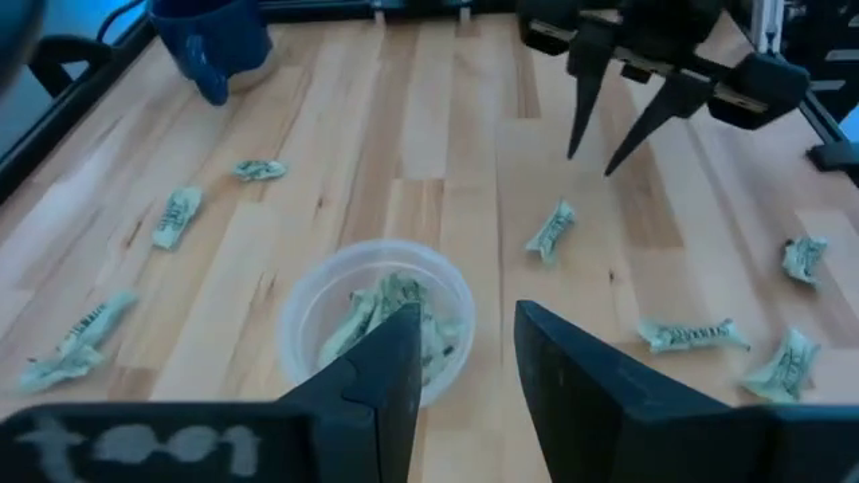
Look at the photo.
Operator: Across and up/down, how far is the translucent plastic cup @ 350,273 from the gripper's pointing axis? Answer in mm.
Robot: left: 61 mm and down: 52 mm
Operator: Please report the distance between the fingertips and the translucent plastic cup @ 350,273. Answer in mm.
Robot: 171 mm
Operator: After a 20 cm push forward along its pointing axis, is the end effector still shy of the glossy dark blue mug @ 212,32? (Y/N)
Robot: Y
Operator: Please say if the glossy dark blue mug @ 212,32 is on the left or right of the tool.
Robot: left
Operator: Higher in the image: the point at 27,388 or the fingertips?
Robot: the fingertips
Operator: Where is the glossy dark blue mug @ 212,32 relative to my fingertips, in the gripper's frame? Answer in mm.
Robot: left: 226 mm, up: 108 mm and forward: 367 mm
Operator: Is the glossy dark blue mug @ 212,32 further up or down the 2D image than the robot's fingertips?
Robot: up
